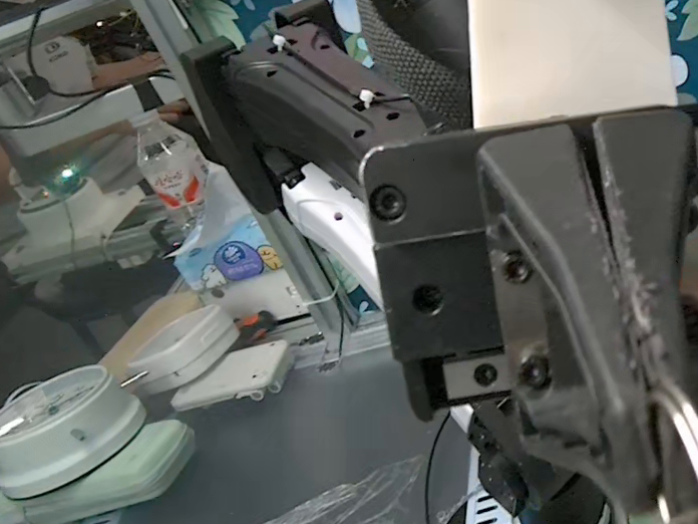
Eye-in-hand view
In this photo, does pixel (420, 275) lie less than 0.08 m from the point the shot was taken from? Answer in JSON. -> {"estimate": false}
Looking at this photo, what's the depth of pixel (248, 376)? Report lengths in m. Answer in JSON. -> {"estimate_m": 0.793}
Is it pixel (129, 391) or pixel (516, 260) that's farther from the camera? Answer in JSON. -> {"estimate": "pixel (129, 391)"}
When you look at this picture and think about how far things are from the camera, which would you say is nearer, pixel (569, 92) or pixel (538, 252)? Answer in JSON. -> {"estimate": "pixel (538, 252)"}
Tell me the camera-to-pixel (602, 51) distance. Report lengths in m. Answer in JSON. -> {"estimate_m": 0.145}
